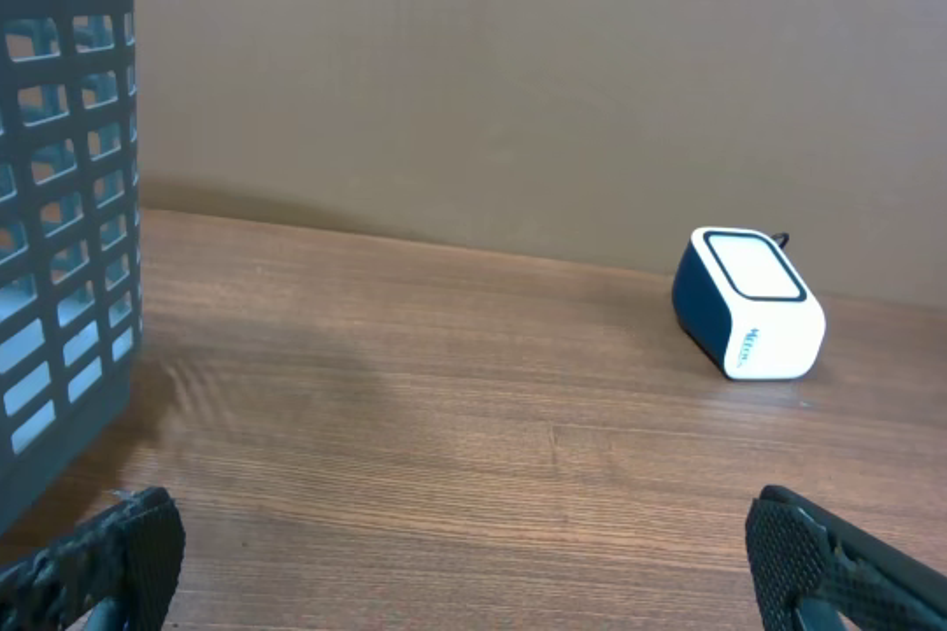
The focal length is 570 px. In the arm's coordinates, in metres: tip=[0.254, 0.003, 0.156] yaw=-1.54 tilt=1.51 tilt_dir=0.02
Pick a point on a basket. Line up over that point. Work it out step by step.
Basket: at (23, 291)
Going straight down, the gripper lands: below the picture
Offset right in the picture ≈ -0.178 m
Offset up in the picture ≈ 0.143 m
Picture right, in the arm's axes = (cos(yaw), sin(yaw)) = (cos(-1.54), sin(-1.54)) = (0.031, -1.000)
Picture up, in the arm's axes = (-sin(yaw), cos(yaw)) = (1.000, 0.031)
Move = offset right * picture right + offset up * picture up = -0.178 * (0.031, -1.000) + 0.143 * (1.000, 0.031) = (0.137, 0.182) m
Target = tip + move = (0.254, 0.003) + (0.137, 0.182) = (0.391, 0.185) m
Distance to move = sqrt(0.137^2 + 0.182^2) = 0.228 m
Lined up already (within 0.02 m)? 0.228 >= 0.02, so no
